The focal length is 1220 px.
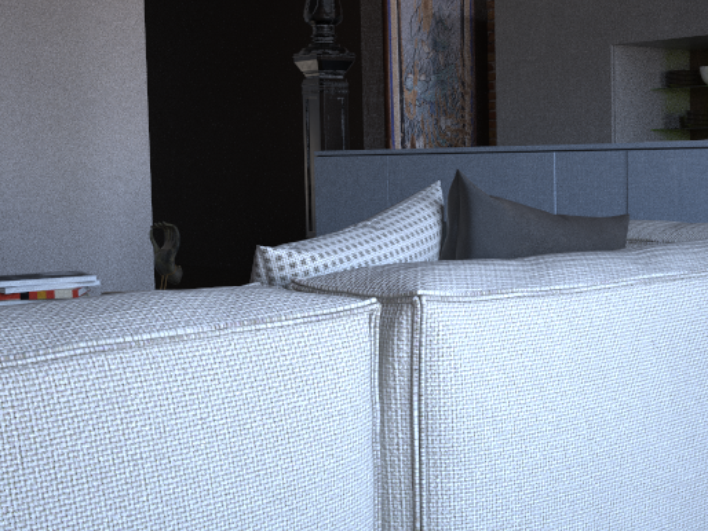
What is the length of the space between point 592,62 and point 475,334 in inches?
221

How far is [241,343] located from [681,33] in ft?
18.0

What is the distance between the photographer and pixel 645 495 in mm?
1621

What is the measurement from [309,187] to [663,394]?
12.6 feet

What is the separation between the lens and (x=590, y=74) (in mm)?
6833

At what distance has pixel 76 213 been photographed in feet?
22.1

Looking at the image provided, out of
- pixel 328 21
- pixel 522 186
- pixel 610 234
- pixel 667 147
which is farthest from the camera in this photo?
pixel 328 21

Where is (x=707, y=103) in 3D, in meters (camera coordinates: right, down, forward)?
(2.08, -0.96, 7.04)

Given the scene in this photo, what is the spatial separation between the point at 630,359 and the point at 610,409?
0.27 feet

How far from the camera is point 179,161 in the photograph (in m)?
9.77

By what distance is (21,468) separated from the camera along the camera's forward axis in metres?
1.13

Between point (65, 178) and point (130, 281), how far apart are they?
677mm

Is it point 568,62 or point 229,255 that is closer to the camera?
point 568,62

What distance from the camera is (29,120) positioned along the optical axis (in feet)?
21.5

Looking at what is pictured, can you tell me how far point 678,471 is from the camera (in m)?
1.66

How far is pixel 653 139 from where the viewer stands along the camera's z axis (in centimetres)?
695

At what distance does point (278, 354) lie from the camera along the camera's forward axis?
1313 millimetres

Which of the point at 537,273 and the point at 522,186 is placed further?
the point at 522,186

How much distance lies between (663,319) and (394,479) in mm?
486

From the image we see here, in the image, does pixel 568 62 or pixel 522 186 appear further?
pixel 568 62

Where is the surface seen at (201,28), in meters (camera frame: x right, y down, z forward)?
(-1.14, -1.79, 9.37)

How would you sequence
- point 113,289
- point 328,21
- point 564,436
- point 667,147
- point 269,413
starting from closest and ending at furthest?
point 269,413, point 564,436, point 667,147, point 328,21, point 113,289

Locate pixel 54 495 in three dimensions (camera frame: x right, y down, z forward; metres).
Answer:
(-0.27, 0.21, 1.14)
